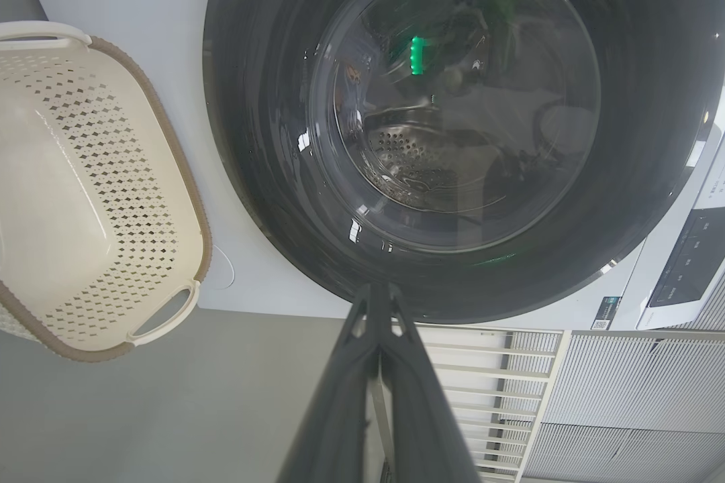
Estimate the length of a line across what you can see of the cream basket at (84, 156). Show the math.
Physical span ≈ 29.7 cm
Edge pixels: (84, 35), (84, 360)
Apparent span = 360 - 35 = 325 px
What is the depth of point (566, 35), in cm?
28.7
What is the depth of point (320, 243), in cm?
39.7
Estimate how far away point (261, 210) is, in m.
0.383
